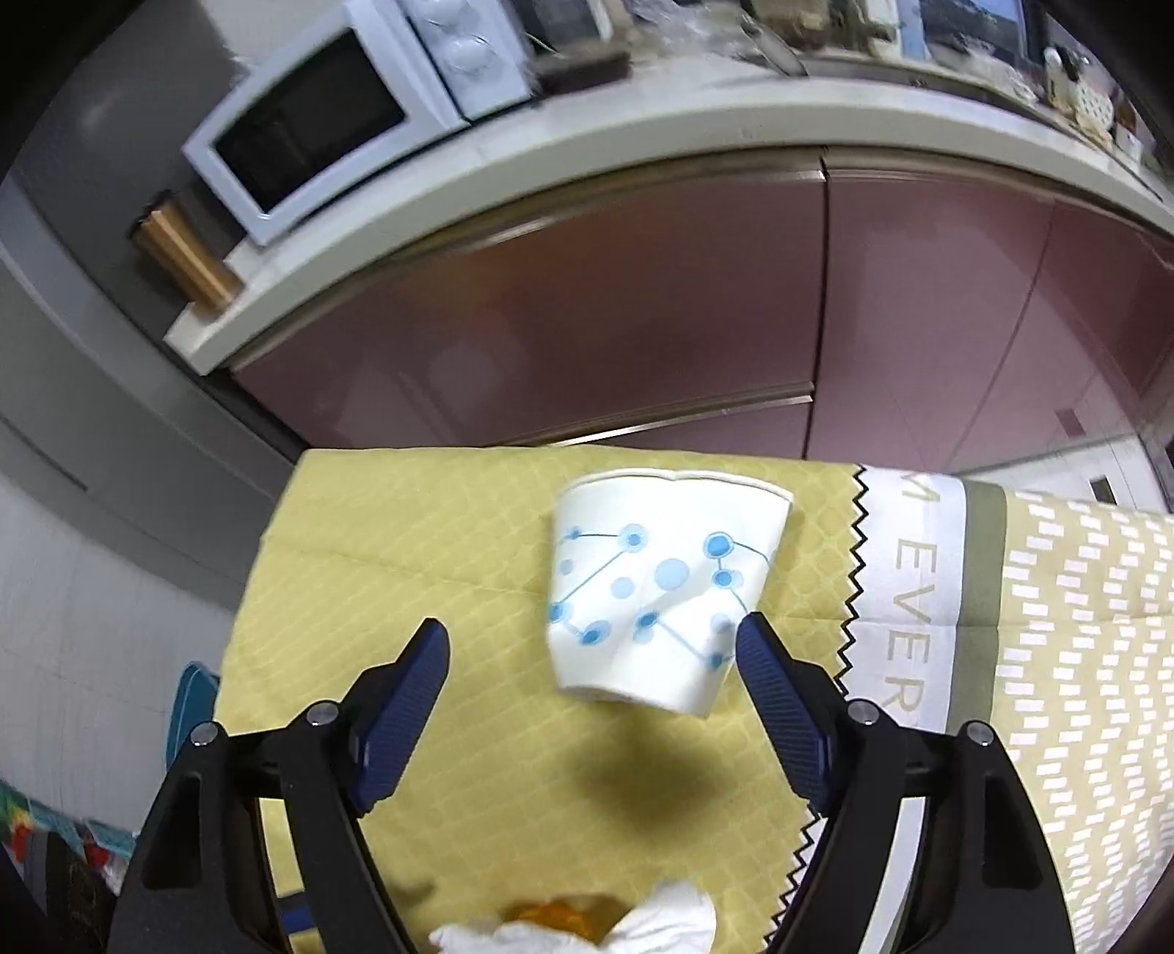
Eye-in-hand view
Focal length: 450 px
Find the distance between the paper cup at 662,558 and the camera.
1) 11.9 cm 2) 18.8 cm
1) 11.9 cm
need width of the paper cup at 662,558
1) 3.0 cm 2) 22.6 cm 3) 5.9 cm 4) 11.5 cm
3) 5.9 cm
